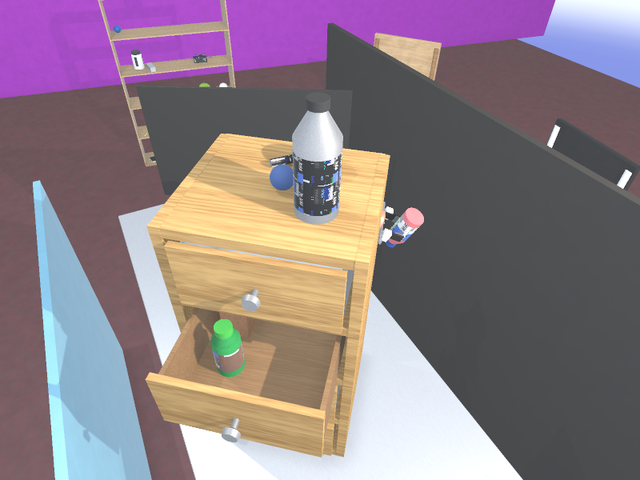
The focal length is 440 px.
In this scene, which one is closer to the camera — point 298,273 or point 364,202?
point 298,273

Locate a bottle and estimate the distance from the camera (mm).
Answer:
(227, 349), 713 mm

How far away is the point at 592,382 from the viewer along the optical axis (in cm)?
97.8

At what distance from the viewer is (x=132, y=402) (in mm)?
1771

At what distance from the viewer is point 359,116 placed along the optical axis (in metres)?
1.519

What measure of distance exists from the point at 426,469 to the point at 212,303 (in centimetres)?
62.7

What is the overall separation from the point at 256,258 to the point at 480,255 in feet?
2.551

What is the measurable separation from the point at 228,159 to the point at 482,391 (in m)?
1.084

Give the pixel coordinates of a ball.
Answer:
(282, 177)

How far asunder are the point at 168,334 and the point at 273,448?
435mm

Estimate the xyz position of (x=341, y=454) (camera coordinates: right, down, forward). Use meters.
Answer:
(0.046, 0.471, 0.966)

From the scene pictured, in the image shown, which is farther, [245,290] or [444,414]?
[444,414]

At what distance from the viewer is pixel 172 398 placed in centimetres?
64.6

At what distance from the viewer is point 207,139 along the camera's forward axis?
1.344 metres

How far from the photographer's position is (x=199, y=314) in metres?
0.754

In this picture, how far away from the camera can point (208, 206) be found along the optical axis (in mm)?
652

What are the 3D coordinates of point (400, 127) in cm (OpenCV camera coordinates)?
(24.2, -33.9, 132.8)

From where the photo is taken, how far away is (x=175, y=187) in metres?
1.465

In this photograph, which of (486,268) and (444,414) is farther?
(486,268)
